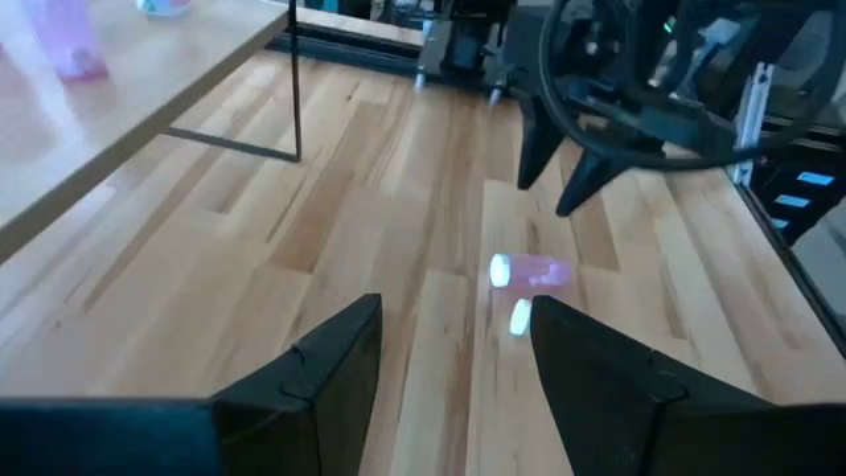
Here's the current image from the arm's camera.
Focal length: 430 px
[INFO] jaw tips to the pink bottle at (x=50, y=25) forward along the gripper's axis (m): 0.128
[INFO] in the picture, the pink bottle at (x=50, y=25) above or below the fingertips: above
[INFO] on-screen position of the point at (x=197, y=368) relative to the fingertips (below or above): below
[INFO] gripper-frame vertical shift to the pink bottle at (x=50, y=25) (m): 0.083 up
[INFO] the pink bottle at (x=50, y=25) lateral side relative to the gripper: left
